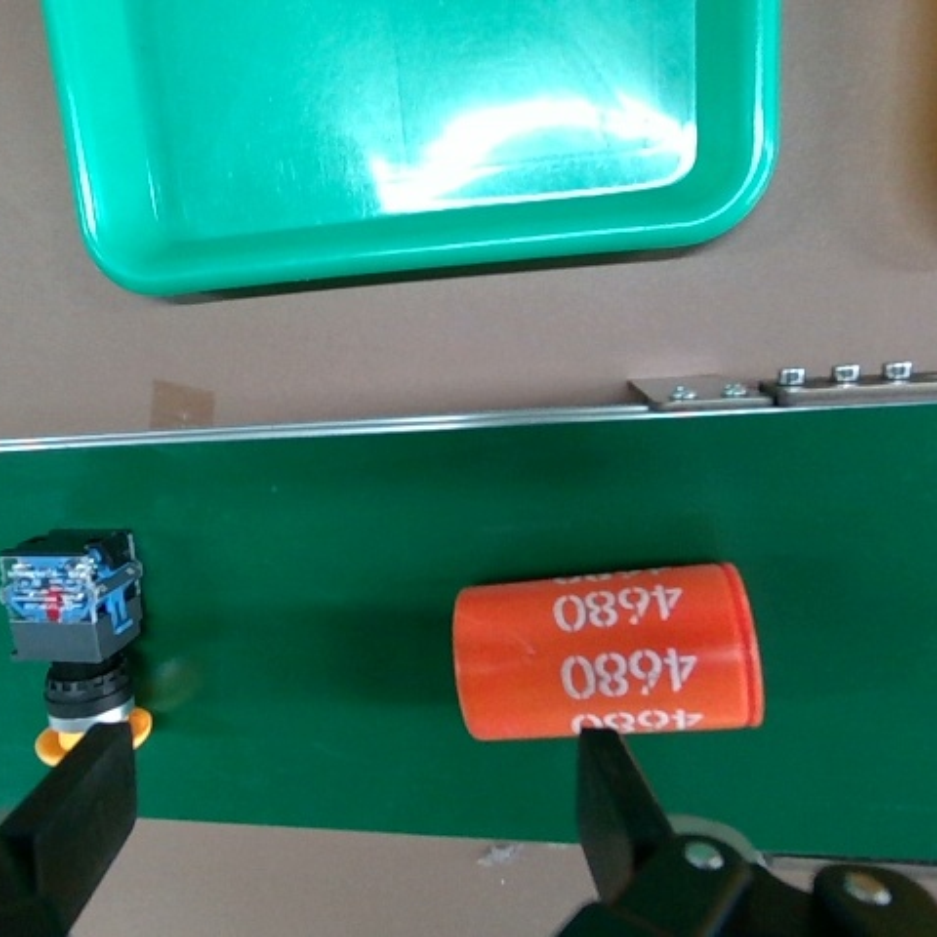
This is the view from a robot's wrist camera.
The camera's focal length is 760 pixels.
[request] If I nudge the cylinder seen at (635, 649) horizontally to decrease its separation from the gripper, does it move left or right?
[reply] left
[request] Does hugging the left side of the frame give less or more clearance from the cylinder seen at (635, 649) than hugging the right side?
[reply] more
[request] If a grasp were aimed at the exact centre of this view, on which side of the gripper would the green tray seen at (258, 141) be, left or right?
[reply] left
